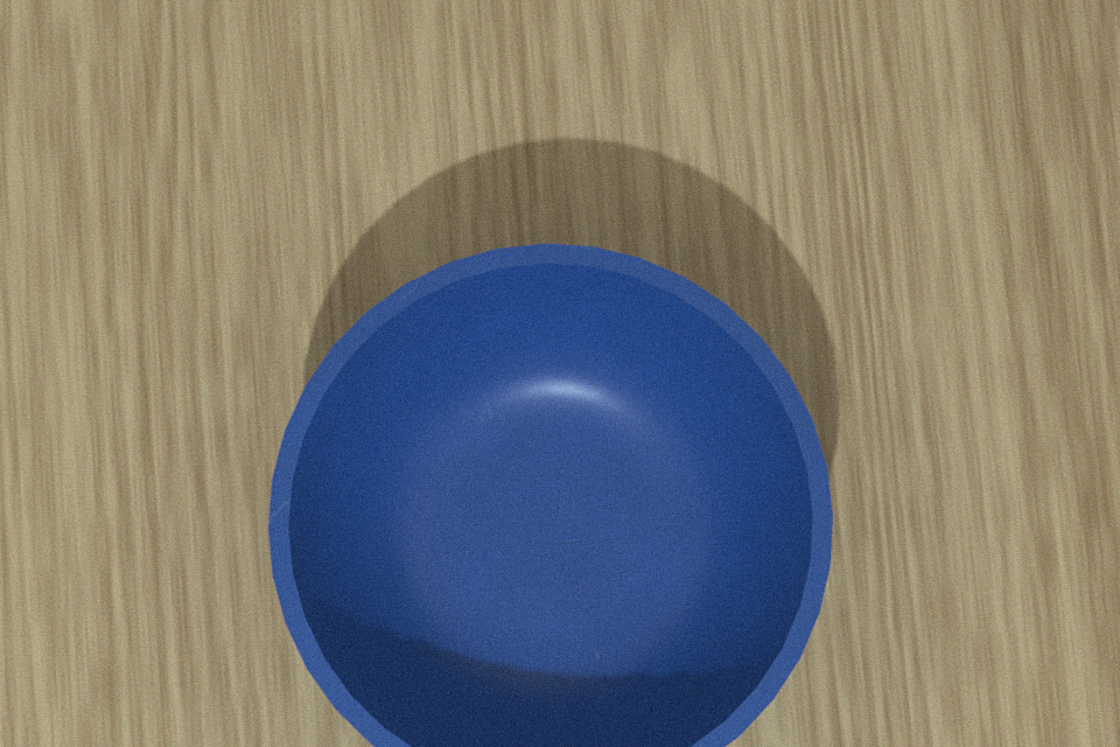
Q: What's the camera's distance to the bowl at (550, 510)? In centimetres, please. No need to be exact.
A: 35 cm.
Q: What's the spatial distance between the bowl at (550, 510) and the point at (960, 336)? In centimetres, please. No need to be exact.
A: 7 cm.
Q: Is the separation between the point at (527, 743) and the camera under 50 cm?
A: Yes.
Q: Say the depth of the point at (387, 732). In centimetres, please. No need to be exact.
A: 32 cm.
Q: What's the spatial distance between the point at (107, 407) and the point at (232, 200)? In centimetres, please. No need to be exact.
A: 4 cm.
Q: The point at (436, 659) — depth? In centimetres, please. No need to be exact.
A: 35 cm.
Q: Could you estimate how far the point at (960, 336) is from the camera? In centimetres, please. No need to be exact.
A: 36 cm.
